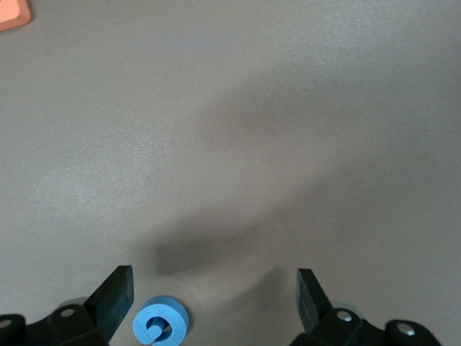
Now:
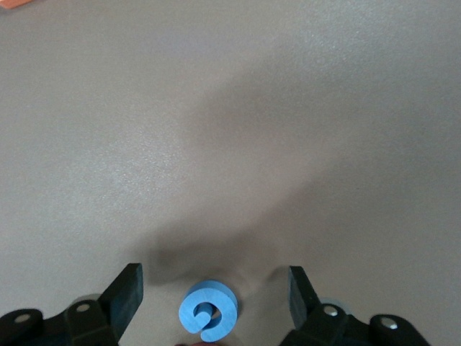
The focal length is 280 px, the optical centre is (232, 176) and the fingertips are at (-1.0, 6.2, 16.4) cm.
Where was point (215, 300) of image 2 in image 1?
[166, 315]
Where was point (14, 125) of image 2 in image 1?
out of view
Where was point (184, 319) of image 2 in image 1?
[137, 331]
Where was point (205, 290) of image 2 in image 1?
[157, 305]
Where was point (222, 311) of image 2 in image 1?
[172, 325]
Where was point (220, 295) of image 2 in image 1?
[171, 311]
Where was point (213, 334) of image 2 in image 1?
out of view
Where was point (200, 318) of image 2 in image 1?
[152, 331]
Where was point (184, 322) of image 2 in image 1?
[137, 334]
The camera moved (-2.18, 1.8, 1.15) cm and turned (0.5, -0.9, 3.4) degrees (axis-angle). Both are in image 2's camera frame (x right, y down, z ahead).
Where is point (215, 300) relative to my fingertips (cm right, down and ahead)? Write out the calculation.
Match in image 1: (166, 315)
Lens distortion: small
With the camera's turn undone = (166, 315) rotated by (-0.5, 0.9, -3.4) degrees = (179, 321)
Parallax in x = 179 - 215 = -36 px
Pixels from centre = 179 - 232 = -53 px
Depth = (focal length * move right - pixels from centre * move ahead) / parallax = (280 * (-2.18) - (-53) * 1.15) / (-36) = (-610.4 - (-60.95)) / (-36) = -549.45 / (-36) = 15.3 cm
Right of the camera = (x - centre x) * depth / focal length = (215 - 232) * 15.3 / 280 = -0.9 cm
Down from the camera = (y - centre y) * depth / focal length = (300 - 176) * 15.3 / 280 = 6.8 cm
From the fingertips = (right, down, depth) - fingertips = (-0.9, 6.8, 15.3) - (-1.0, 6.2, 16.4) = (0.1, 0.6, -1.1) cm
If I closed now, would that point be between the fingertips? yes
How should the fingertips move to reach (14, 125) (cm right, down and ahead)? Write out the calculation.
Match in image 1: out of view, so can't triangulate
Estimated depth ~ 14.9 cm
Right of the camera = (x - centre x) * depth / focal length = (14 - 232) * 14.9 / 280 = -11.6 cm
Down from the camera = (y - centre y) * depth / focal length = (125 - 176) * 14.9 / 280 = -2.7 cm
From the fingertips = (right, down, depth) - fingertips = (-11.6, -2.7, 14.9) - (-1.0, 6.2, 16.4) = (-10.6, -8.9, -1.5) cm
If I closed now, would that point be between the fingertips? no
